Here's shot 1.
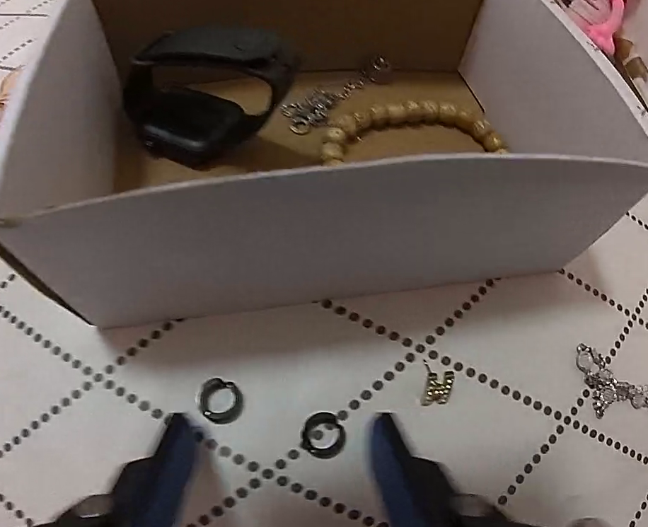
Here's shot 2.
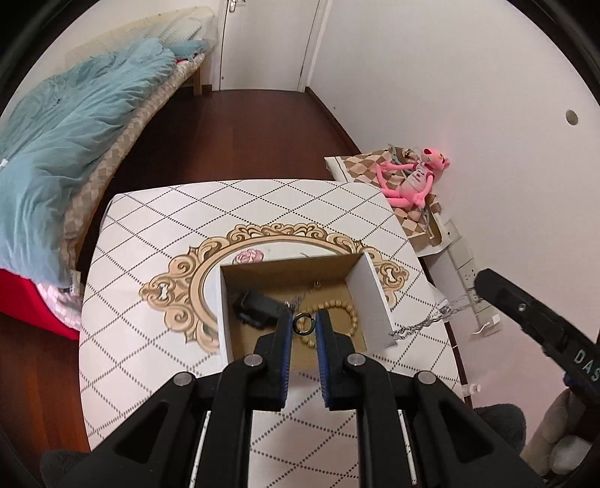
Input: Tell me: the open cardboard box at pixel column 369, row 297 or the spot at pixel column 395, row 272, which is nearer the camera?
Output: In this photo, of the open cardboard box at pixel column 369, row 297 and the spot at pixel column 395, row 272, the one closer to the camera is the open cardboard box at pixel column 369, row 297.
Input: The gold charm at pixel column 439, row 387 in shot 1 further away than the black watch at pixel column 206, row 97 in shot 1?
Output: no
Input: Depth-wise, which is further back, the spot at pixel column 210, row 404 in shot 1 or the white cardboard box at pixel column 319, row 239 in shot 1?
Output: Comparing the spot at pixel column 210, row 404 in shot 1 with the white cardboard box at pixel column 319, row 239 in shot 1, the object at greater depth is the spot at pixel column 210, row 404 in shot 1.
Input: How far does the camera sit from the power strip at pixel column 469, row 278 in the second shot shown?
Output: The power strip at pixel column 469, row 278 in the second shot shown lies at roughly 0.648 m from the camera.
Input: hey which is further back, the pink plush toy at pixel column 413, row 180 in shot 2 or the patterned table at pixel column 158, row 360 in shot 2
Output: For the pink plush toy at pixel column 413, row 180 in shot 2 versus the patterned table at pixel column 158, row 360 in shot 2, the deeper object is the pink plush toy.
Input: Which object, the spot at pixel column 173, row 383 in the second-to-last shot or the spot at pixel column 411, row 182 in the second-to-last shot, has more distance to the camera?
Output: Depth comparison of the spot at pixel column 173, row 383 in the second-to-last shot and the spot at pixel column 411, row 182 in the second-to-last shot: the farther is the spot at pixel column 173, row 383 in the second-to-last shot.
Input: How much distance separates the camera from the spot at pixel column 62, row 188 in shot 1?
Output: The distance from the camera to the spot at pixel column 62, row 188 in shot 1 is 0.106 m.
